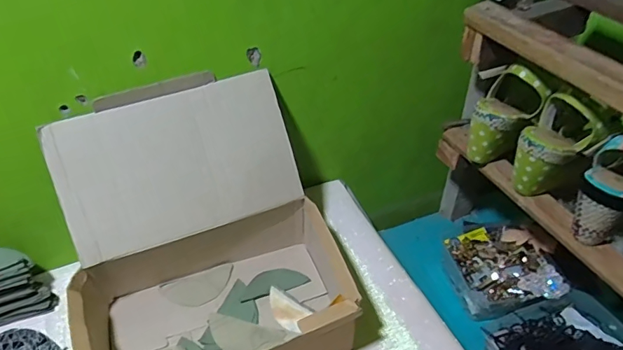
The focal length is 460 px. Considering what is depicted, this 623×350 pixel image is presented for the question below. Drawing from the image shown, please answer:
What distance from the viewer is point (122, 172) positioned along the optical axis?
60.4cm

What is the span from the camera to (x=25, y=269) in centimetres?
61.6

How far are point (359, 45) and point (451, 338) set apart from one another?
432 mm

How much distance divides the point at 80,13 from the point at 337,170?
0.47m

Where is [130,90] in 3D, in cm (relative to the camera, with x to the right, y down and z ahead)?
(-23.1, -10.7, 58.6)

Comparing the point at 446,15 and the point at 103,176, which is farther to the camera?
the point at 446,15

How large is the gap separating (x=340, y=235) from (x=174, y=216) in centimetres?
26.5

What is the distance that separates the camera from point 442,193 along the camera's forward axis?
0.94 m

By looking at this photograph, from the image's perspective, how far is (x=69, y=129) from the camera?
57.7cm

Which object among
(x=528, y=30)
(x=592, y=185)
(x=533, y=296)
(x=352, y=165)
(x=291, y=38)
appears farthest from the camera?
(x=352, y=165)

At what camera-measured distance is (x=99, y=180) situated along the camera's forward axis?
0.59m

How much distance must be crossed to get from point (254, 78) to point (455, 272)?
1.571 ft

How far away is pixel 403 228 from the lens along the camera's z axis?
36.05 inches

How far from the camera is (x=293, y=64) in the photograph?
26.90 inches

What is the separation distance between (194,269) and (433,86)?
48.6cm

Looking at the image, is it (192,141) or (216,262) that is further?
(216,262)

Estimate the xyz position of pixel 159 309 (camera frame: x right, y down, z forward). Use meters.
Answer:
(-0.223, 0.198, 0.655)

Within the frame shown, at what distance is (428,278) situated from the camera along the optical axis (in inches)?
32.24

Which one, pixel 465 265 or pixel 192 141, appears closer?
pixel 192 141

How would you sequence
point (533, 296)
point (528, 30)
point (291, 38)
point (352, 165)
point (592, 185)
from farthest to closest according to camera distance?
point (352, 165), point (533, 296), point (291, 38), point (528, 30), point (592, 185)

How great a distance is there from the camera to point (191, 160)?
0.62m

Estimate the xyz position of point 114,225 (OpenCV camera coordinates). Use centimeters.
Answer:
(-26.1, 6.6, 59.6)

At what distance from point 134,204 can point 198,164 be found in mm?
101
